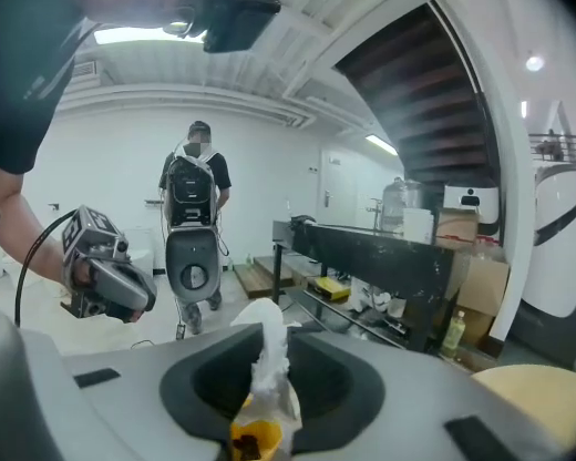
Checking the black bench at <384, 255> against the spot at <265, 182>, the farther from the camera turns out to be the spot at <265, 182>.
The distance from the camera to the spot at <168, 130> is 1.9 m.
Measured from the camera, the spot at <332, 188> sits behind the spot at <352, 243> by 2.7 m.
The range offset of the spot at <243, 173> beyond the spot at <276, 235> is 1.4 m.
From the viewpoint of this photo, the spot at <165, 118> is 1.8 m away.
